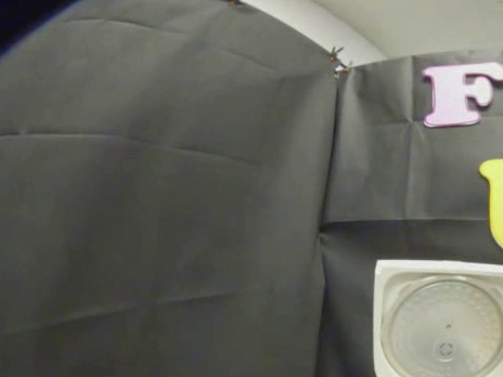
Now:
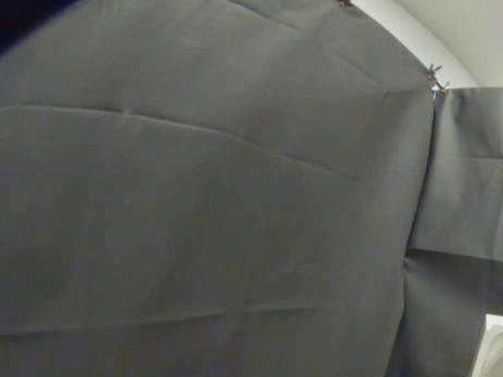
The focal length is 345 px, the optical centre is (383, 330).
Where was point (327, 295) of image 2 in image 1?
[238, 278]
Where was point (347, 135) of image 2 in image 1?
[240, 122]
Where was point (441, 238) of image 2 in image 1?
[354, 208]
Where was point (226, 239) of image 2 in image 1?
[124, 234]
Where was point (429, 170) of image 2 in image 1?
[335, 146]
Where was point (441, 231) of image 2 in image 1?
[353, 200]
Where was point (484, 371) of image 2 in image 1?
[385, 321]
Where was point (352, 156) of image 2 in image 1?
[248, 140]
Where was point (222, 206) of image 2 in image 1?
[118, 203]
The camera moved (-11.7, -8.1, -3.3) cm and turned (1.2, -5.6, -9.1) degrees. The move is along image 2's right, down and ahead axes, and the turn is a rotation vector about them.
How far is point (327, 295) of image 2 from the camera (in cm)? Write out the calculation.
Match in image 1: (238, 278)
Lens distortion: too large to triangulate
Depth: about 89.8 cm
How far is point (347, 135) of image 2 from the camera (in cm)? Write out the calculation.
Match in image 1: (240, 122)
Lens distortion: too large to triangulate
Depth: about 81.1 cm
